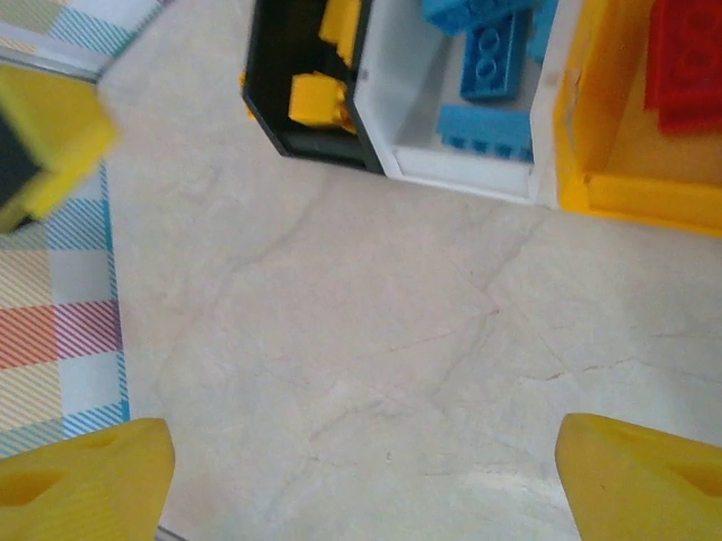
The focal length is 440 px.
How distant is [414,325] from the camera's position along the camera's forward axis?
0.344m

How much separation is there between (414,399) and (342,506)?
141 millimetres

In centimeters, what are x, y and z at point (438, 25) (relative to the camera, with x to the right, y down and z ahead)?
(5.1, -15.1, 26.9)

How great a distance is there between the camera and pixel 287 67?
356 mm

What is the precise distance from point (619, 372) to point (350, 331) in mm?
207

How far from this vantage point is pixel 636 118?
0.784 feet

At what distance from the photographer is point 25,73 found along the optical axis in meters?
0.140

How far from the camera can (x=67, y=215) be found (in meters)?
0.722

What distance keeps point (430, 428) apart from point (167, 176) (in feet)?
1.528

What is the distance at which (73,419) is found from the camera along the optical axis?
69.4 centimetres

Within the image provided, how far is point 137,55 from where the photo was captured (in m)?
0.630

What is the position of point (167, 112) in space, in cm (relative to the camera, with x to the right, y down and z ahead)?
(-24.7, -21.0, 57.9)

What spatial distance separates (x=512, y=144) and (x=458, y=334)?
0.137 meters

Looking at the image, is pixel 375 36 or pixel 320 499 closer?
pixel 375 36

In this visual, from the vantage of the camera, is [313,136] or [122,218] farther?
[122,218]

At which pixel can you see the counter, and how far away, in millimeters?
(372,337), 372 millimeters

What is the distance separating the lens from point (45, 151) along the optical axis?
142 millimetres

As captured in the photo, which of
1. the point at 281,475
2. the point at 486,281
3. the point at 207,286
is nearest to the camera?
the point at 486,281
